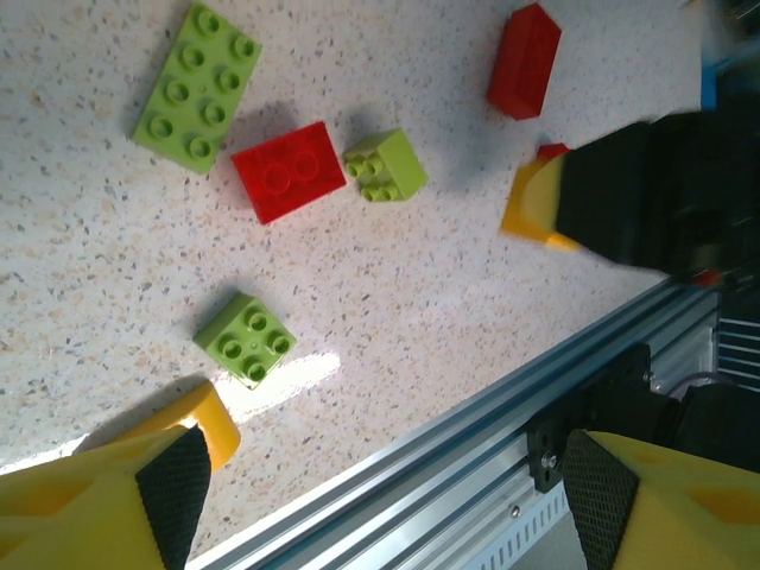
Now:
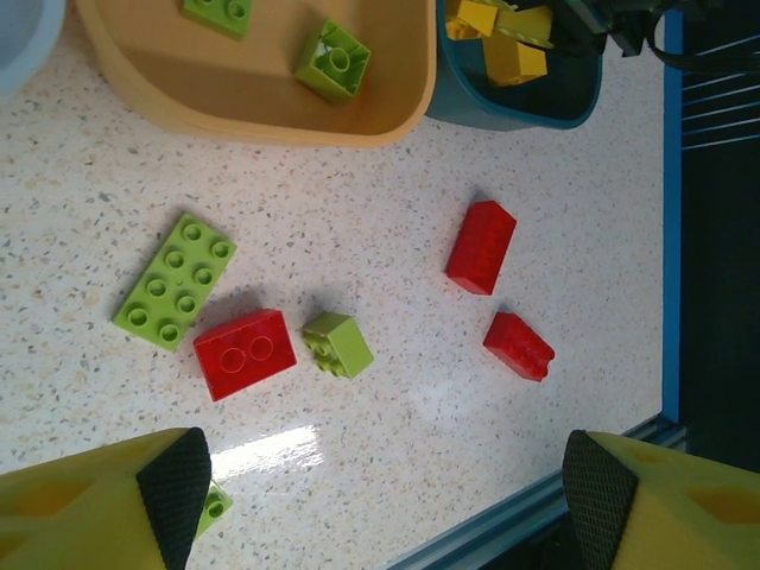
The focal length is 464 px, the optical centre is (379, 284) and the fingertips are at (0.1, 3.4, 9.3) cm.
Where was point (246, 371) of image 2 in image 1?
[294, 191]
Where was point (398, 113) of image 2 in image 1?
out of view
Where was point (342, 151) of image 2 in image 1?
out of view
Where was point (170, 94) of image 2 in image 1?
out of view
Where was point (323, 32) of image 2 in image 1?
out of view
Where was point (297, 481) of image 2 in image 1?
[356, 325]
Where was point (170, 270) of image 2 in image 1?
[189, 71]
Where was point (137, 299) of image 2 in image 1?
[156, 108]
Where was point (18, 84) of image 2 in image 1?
out of view
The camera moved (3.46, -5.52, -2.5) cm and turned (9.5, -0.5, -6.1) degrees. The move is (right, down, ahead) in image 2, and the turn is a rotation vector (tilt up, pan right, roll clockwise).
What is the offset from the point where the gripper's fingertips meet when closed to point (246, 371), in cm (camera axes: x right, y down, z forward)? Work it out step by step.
Same point in image 1: (294, 191)
Lens distortion: small
Without the rotation = (294, 191) rotated by (-9.5, 0.5, 6.1) degrees = (306, 261)
Shift in y = 261 - 371 = -110 px
Pixels from centre = 261 - 284 = -23 px
Depth = (focal length * move down - pixels from centre * move ahead) / shift = (464 * (-5.52) - (-23) * (-2.5)) / (-110) = (-2561.28 - 57.5) / (-110) = -2618.78 / (-110) = 23.8 cm
Right of the camera = (x - centre x) * depth / focal length = (246 - 379) * 23.8 / 464 = -6.8 cm
Down from the camera = (y - centre y) * depth / focal length = (371 - 284) * 23.8 / 464 = 4.5 cm
Offset = (right, down, depth) - fingertips = (-6.8, 4.5, 23.8) - (0.1, 3.4, 9.3) = (-6.9, 1.1, 14.5) cm
Between the fingers? no
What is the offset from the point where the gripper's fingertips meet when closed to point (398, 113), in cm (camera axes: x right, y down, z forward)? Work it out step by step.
Same point in image 1: out of view, so can't triangulate
Depth by eye ≈ 24.7 cm
Right of the camera = (x - centre x) * depth / focal length = (398 - 379) * 24.7 / 464 = 1.0 cm
Down from the camera = (y - centre y) * depth / focal length = (113 - 284) * 24.7 / 464 = -9.1 cm
Offset = (right, down, depth) - fingertips = (1.0, -9.1, 24.7) - (0.1, 3.4, 9.3) = (0.9, -12.5, 15.4) cm
Between the fingers? no
